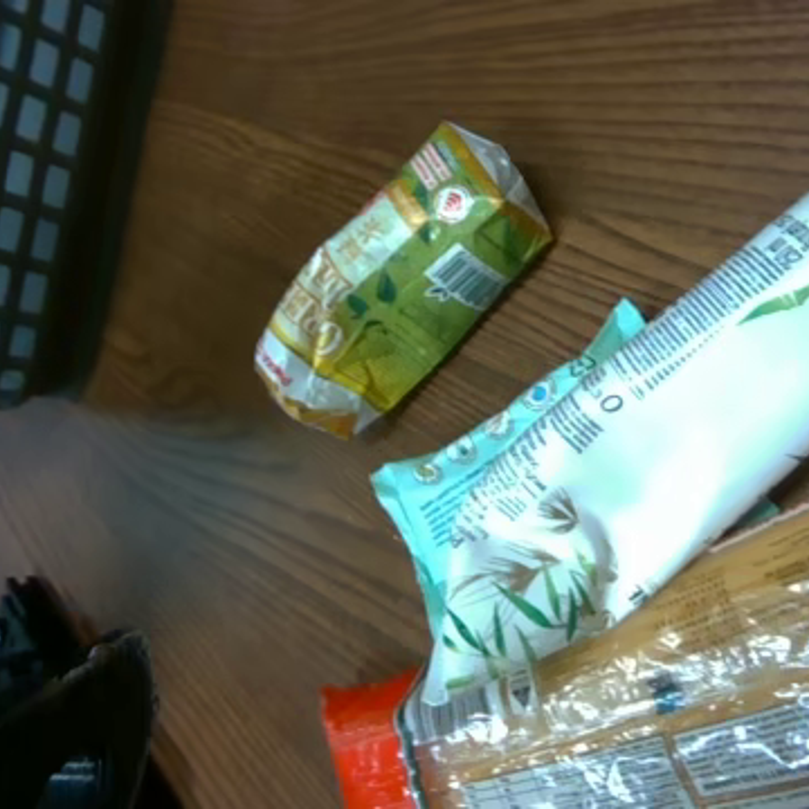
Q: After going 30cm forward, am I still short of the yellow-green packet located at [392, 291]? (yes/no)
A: no
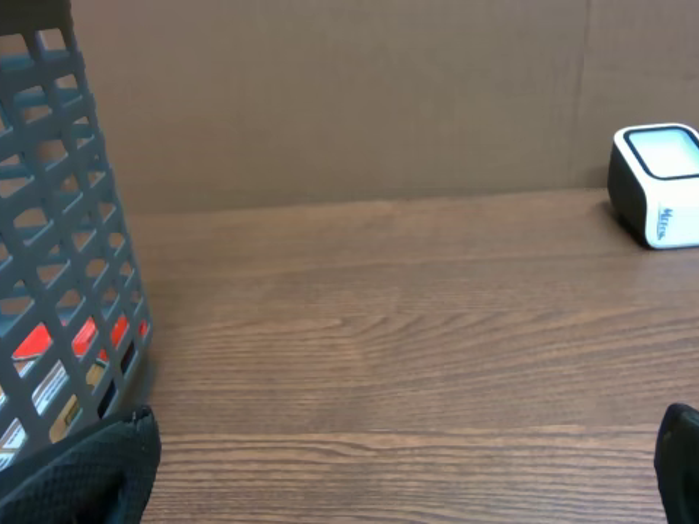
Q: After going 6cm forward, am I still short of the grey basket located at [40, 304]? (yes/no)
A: yes
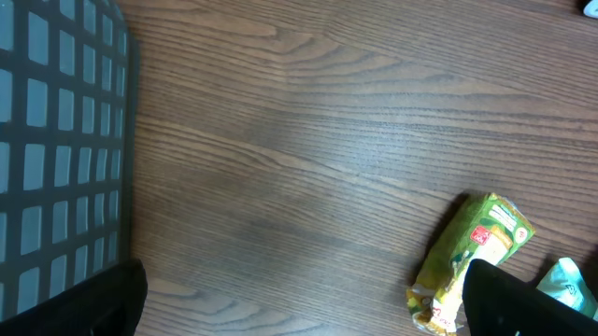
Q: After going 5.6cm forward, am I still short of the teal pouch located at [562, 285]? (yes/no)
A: yes
